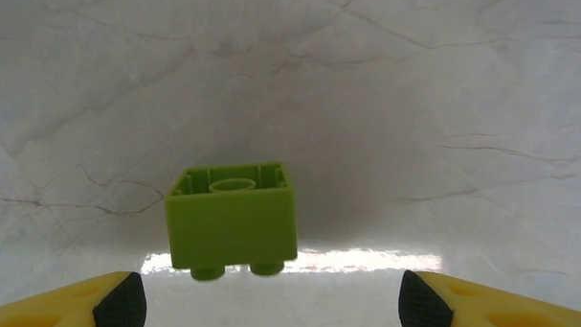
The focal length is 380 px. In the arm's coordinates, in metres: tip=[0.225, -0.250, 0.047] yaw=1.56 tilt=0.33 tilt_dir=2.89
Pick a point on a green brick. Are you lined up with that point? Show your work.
Green brick: pixel (231, 215)
Going straight down, the gripper lands at: (271, 285)
Error right in the picture ≈ -0.010 m
Error up in the picture ≈ 0.020 m
Picture right, in the arm's axes = (cos(yaw), sin(yaw)) = (cos(1.56), sin(1.56)) = (0.011, 1.000)
Picture up, in the arm's axes = (-sin(yaw), cos(yaw)) = (-1.000, 0.011)
Move = error right * picture right + error up * picture up = -0.010 * (0.011, 1.000) + 0.020 * (-1.000, 0.011) = (-0.020, -0.010) m
Target = tip + move = (0.225, -0.250) + (-0.020, -0.010) = (0.205, -0.260) m
Length of the move = sqrt((-0.020)^2 + (-0.010)^2) = 0.022 m
Lined up (within 0.02 m)? 0.022 >= 0.02, so no
